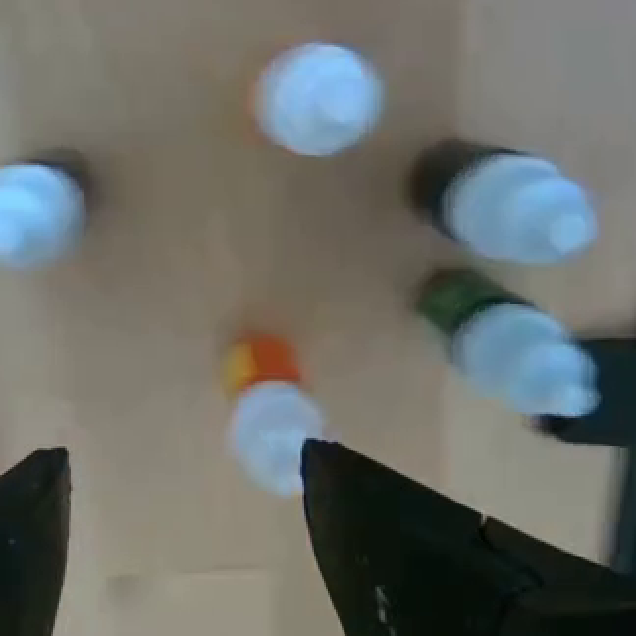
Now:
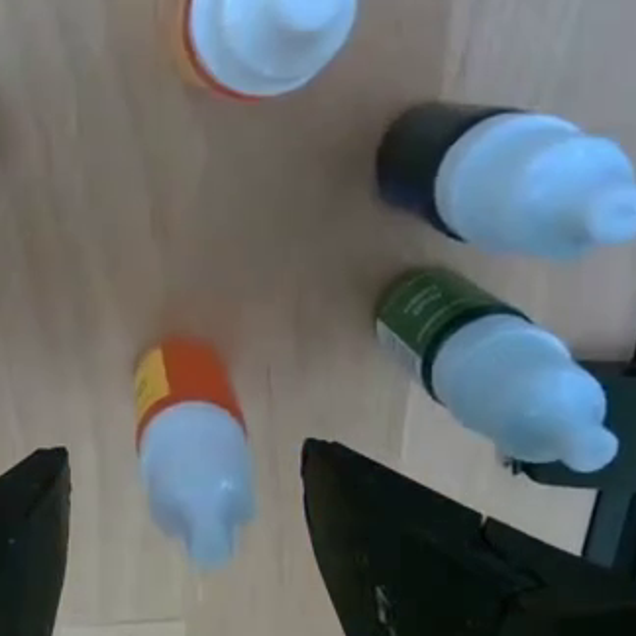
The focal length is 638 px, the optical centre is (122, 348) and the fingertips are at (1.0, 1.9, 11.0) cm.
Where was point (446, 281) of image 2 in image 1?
[466, 280]
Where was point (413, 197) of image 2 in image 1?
[431, 217]
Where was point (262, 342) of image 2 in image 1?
[325, 331]
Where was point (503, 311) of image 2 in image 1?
[509, 301]
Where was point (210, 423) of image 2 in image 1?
[282, 396]
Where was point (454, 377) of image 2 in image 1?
[472, 351]
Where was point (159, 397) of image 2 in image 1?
[243, 376]
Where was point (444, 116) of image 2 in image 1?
[455, 154]
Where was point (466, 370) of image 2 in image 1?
[481, 345]
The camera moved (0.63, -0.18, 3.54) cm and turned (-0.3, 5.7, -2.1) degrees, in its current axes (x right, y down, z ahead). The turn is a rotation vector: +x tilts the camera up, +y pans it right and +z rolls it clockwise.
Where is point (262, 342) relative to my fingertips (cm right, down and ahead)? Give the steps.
In image 1: (325, 331)
Lens distortion: small
Corrected for the turn = (325, 331) rotated by (0.3, -5.7, 2.1) degrees = (258, 334)
Shift in y = 334 - 342 = -8 px, too small to triangulate
Depth: about 12.2 cm
Right of the camera = (x - centre x) * depth / focal length = (262 - 122) * 12.2 / 638 = 2.7 cm
Down from the camera = (y - centre y) * depth / focal length = (342 - 348) * 12.2 / 638 = -0.1 cm
From the fingertips = (right, down, depth) - fingertips = (2.7, -0.1, 12.2) - (1.0, 1.9, 11.0) = (1.7, -2.0, 1.2) cm
Is that point where the fingertips would close? no
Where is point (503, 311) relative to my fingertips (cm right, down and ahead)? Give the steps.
In image 1: (509, 301)
Lens distortion: small
Corrected for the turn = (509, 301) rotated by (0.3, -5.7, 2.1) degrees = (428, 313)
Shift in x = 428 - 503 = -75 px
Pixels from centre = 428 - 122 = 306 px
Depth = (focal length * move right - pixels from centre * move ahead) / shift = (638 * 0.63 - 306 * 3.54) / (-75) = (401.94 - 1083.24) / (-75) = -681.3 / (-75) = 9.1 cm
Right of the camera = (x - centre x) * depth / focal length = (503 - 122) * 9.1 / 638 = 5.4 cm
Down from the camera = (y - centre y) * depth / focal length = (311 - 348) * 9.1 / 638 = -0.5 cm
From the fingertips = (right, down, depth) - fingertips = (5.4, -0.5, 9.1) - (1.0, 1.9, 11.0) = (4.4, -2.4, -1.9) cm
Is that point where the fingertips would close? no
